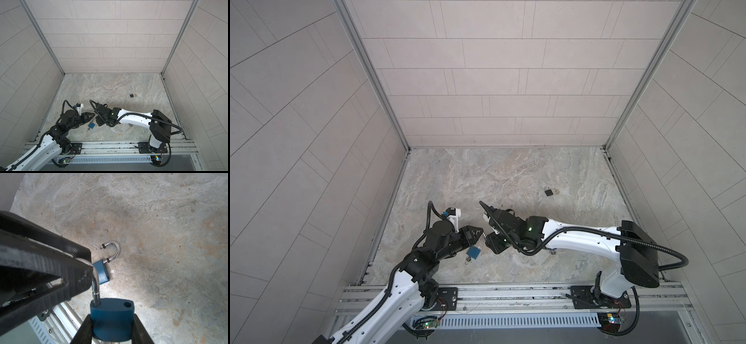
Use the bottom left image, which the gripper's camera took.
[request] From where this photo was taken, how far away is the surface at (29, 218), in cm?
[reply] Its depth is about 29.2 centimetres.
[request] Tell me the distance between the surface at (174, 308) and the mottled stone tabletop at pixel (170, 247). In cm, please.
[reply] 9.7 centimetres or so.
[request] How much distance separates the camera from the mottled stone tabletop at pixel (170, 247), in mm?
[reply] It's roughly 173 millimetres from the lens.
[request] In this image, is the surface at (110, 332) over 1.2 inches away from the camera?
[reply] yes
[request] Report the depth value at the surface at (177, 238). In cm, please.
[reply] That's 17.2 centimetres.
